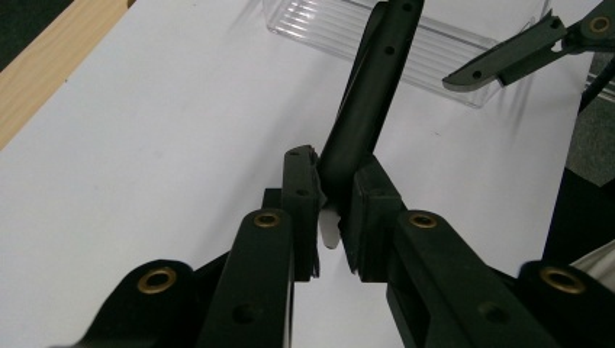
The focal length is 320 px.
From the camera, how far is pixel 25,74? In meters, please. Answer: About 0.362 m.
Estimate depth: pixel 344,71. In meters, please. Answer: Maybe 0.338 m.
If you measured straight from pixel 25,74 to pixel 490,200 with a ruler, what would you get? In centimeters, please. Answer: Straight line: 52.1 cm.
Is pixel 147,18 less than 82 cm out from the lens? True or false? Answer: true
